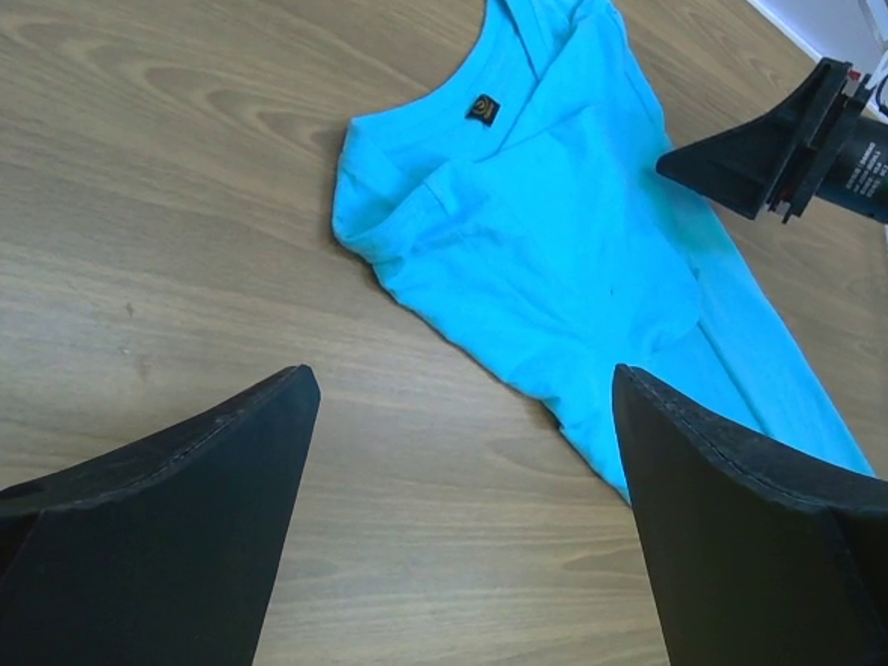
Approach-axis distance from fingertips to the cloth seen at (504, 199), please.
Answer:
It's 193 mm.
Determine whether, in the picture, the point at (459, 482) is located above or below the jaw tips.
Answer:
In the picture, the point at (459, 482) is below the jaw tips.
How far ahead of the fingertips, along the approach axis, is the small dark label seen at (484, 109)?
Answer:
235 mm or so.
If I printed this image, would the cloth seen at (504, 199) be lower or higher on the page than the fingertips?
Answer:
The cloth seen at (504, 199) is higher in the image.
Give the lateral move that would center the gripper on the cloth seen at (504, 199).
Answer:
My estimate is 17 mm to the right.
